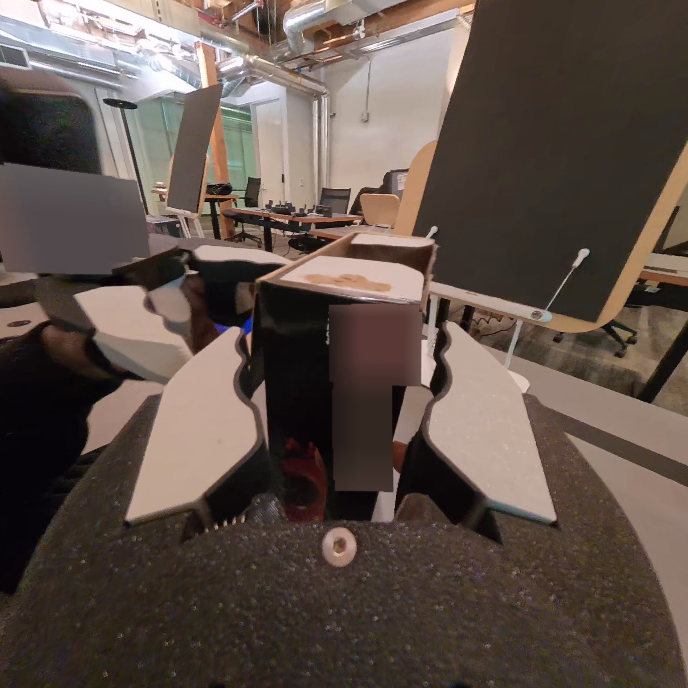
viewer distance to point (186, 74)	188 in
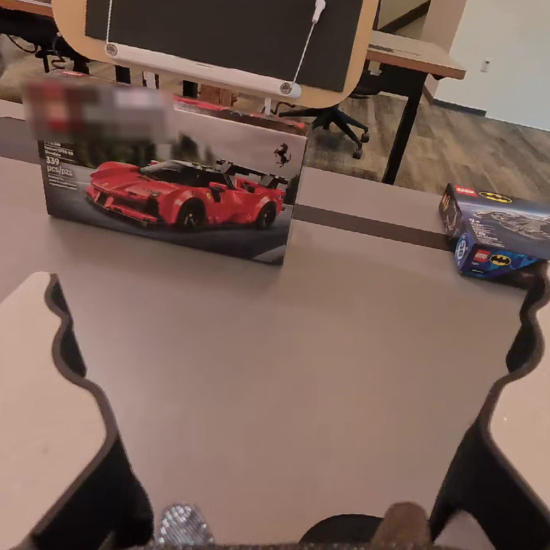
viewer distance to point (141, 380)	13 in
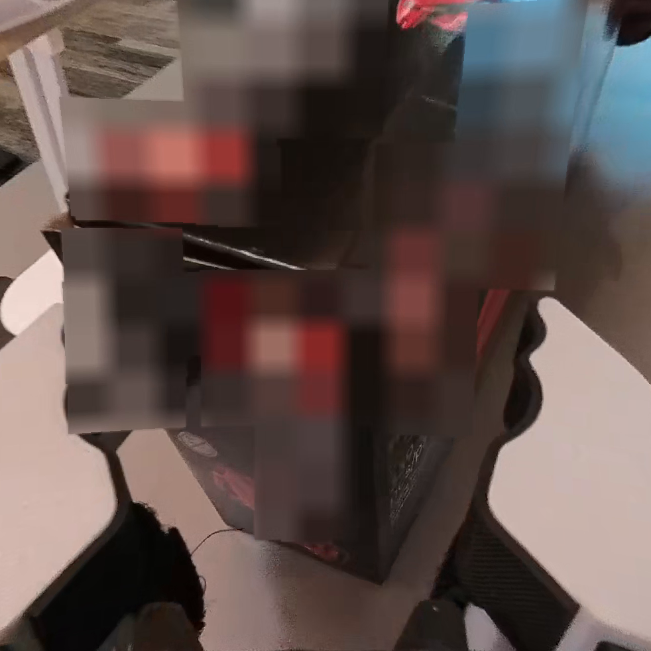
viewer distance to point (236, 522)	7 in
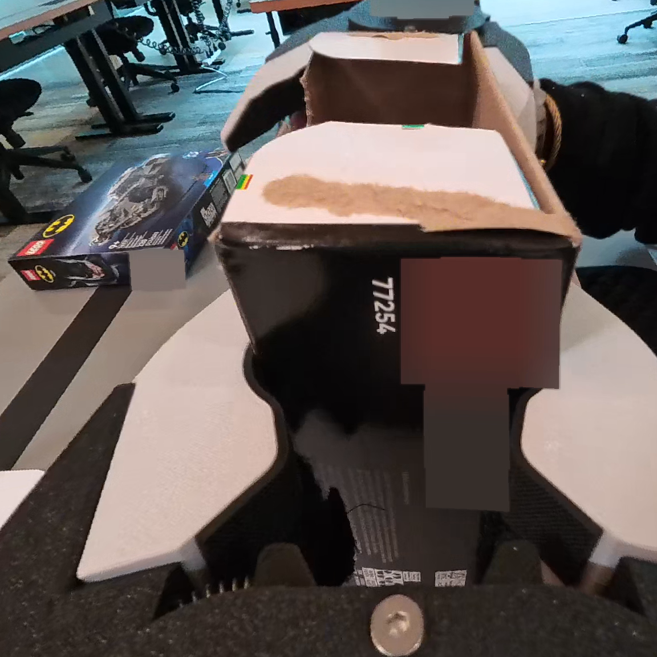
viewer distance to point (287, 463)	3 in
